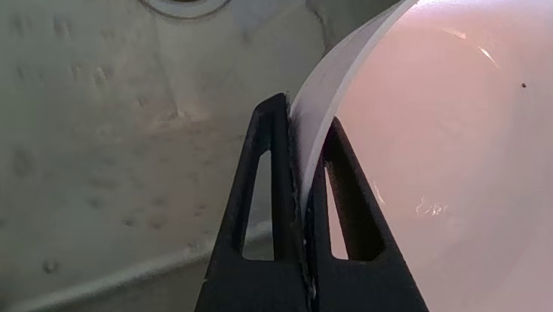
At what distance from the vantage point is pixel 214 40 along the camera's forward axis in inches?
17.53

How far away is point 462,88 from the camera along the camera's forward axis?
0.603 feet

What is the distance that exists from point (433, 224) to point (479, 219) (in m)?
0.019

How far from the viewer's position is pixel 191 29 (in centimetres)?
43.5

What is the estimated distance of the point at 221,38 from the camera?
1.470 feet

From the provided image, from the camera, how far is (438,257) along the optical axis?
0.195m

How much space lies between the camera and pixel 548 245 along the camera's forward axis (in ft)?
0.642

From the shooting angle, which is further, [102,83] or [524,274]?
[102,83]

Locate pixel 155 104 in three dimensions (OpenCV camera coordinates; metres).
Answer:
(-0.108, -0.045, 0.427)

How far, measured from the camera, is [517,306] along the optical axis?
189 mm

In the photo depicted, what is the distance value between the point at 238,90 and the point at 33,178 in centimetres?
19.5

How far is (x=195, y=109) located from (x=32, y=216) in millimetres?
164

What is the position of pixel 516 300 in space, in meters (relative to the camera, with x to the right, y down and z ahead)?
(0.088, 0.053, 0.190)

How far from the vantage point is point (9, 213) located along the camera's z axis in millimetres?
383

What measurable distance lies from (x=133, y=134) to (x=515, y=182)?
0.312m

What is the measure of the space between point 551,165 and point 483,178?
0.088 ft

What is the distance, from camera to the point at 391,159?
183 millimetres

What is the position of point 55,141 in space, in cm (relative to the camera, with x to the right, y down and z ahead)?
(-18.3, -1.2, 39.5)

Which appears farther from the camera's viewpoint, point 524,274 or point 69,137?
point 69,137

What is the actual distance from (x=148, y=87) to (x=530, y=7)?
0.324 meters
